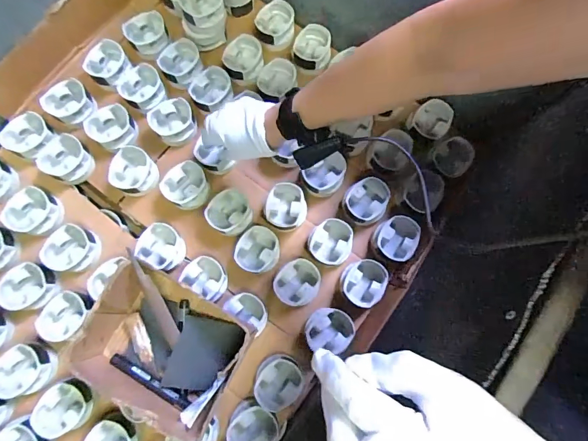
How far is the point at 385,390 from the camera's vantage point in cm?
23.1

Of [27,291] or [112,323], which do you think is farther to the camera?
[27,291]

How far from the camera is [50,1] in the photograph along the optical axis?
620 mm

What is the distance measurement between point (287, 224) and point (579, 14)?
49.7cm

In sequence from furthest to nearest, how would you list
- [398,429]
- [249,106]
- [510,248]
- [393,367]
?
[510,248] → [249,106] → [393,367] → [398,429]

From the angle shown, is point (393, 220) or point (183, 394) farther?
point (393, 220)

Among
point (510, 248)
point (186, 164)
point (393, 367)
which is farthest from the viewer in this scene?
point (186, 164)

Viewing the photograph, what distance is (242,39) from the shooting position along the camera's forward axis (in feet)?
2.258

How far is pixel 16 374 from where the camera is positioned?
1.879ft

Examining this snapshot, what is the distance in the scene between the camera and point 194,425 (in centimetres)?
49.3

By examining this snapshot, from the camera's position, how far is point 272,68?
69.1 cm

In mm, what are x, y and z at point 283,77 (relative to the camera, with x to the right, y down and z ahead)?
(-19, -267, 703)

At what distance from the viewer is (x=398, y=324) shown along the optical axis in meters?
0.606

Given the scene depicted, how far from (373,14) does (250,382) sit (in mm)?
654

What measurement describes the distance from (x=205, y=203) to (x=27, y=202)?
11.34 inches

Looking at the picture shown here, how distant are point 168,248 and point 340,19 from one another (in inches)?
19.97

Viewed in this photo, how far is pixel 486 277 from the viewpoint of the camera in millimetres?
587

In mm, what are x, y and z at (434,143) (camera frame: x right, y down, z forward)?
(247, -135, 664)

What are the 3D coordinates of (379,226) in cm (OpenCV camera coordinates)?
(14.5, 1.1, 64.1)

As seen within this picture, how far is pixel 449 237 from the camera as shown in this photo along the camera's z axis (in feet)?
2.026

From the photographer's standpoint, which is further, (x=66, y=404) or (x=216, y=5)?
(x=216, y=5)

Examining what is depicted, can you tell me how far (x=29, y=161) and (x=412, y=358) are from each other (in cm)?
72.9

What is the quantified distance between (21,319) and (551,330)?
2.361 ft
